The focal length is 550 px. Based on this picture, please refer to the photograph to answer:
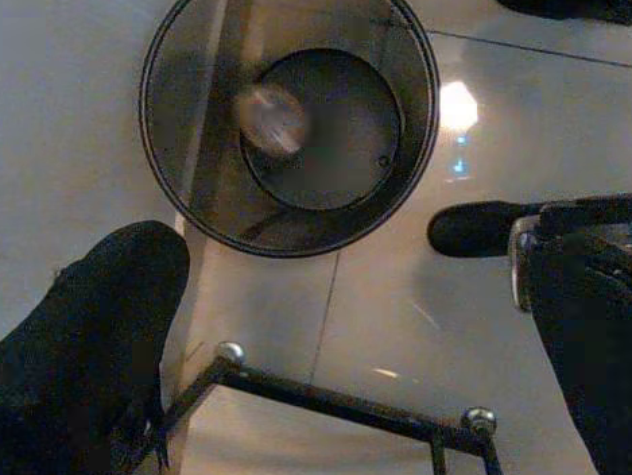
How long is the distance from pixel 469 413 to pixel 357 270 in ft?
0.708

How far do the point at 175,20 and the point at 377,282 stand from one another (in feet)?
1.230

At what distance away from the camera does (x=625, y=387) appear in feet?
0.251

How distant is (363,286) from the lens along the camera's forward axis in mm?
676

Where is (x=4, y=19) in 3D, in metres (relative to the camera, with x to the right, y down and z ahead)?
(-0.176, -0.123, 0.302)

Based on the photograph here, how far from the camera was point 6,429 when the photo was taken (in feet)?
0.190

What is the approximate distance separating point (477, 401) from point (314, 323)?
0.214 m

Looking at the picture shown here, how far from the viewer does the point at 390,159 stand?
2.035 feet

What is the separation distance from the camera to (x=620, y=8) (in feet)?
1.910

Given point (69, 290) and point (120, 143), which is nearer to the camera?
point (69, 290)

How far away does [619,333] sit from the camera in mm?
78

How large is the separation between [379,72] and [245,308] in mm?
331

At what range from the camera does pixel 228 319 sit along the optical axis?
70.8 centimetres

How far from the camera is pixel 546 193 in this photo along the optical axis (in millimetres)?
643

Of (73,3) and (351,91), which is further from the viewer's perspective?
(351,91)

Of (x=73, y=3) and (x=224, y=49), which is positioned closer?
(x=73, y=3)

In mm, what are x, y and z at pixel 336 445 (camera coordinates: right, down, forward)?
(24, 254, 683)

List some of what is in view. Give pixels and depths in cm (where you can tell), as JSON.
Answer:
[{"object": "mesh wastebasket", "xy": [177, 24]}, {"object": "bottle", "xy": [271, 116], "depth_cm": 62.8}]
